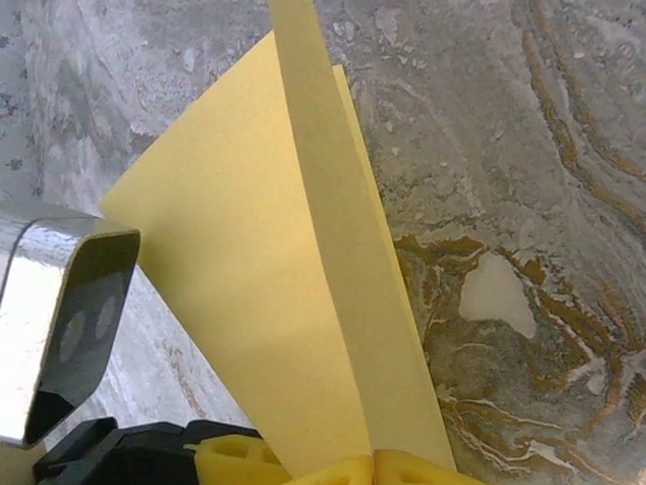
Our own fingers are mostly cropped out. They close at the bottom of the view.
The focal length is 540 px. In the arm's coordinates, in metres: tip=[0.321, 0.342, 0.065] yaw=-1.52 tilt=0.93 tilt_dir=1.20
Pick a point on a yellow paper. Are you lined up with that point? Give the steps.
Yellow paper: at (251, 201)
Where the gripper would land if it went straight down: (528, 414)
Gap right in the image: about -0.033 m
Gap up in the image: about 0.050 m
Image right, in the arm's axes = (cos(yaw), sin(yaw)) = (cos(-1.52), sin(-1.52)) = (0.051, -0.999)
Image up, in the arm's axes = (-sin(yaw), cos(yaw)) = (0.999, 0.051)
Move = gap right * image right + gap up * image up = -0.033 * (0.051, -0.999) + 0.050 * (0.999, 0.051) = (0.048, 0.036) m
Target = tip + move = (0.321, 0.342) + (0.048, 0.036) = (0.369, 0.378) m
Distance to move = sqrt(0.048^2 + 0.036^2) = 0.060 m
Lined up (within 0.02 m)? 0.060 >= 0.02, so no
